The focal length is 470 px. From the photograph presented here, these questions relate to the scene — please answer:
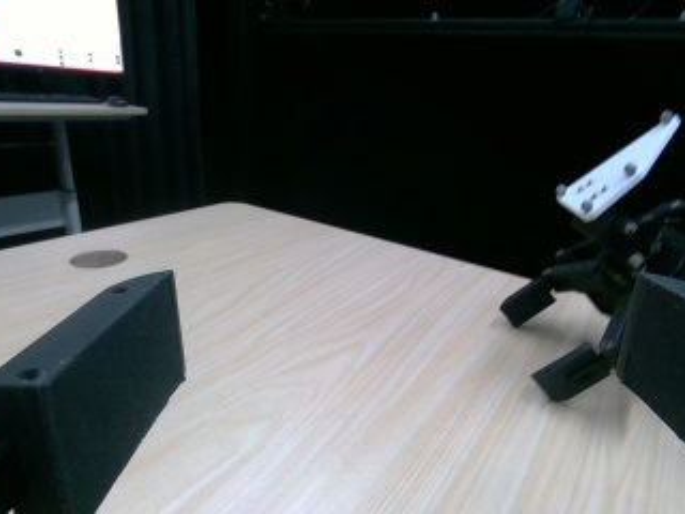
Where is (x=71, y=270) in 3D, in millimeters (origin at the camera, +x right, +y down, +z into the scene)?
(-243, 13, 425)

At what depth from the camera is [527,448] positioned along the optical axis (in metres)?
0.245

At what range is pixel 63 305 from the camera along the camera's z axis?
36.5cm

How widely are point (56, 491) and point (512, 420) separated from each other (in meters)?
0.256

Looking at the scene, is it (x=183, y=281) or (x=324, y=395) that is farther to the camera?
(x=183, y=281)

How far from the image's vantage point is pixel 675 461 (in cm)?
24.1

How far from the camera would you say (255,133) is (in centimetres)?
163.9

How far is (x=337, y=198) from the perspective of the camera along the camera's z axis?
163.0 cm

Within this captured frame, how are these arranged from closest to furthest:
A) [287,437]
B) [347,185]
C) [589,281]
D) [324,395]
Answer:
[287,437]
[324,395]
[589,281]
[347,185]

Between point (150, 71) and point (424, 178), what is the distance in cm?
169.6

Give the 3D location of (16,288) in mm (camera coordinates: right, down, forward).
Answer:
(-265, 25, 386)

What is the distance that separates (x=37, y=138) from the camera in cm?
193.7

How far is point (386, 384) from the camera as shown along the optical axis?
0.293 meters

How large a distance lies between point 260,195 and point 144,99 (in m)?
1.111

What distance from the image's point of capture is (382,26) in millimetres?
1286

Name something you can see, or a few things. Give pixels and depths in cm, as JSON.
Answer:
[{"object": "lit monitor", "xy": [22, 33], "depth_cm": 169.0}]

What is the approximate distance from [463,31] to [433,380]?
3.615 feet

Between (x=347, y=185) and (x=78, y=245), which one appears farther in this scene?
(x=347, y=185)
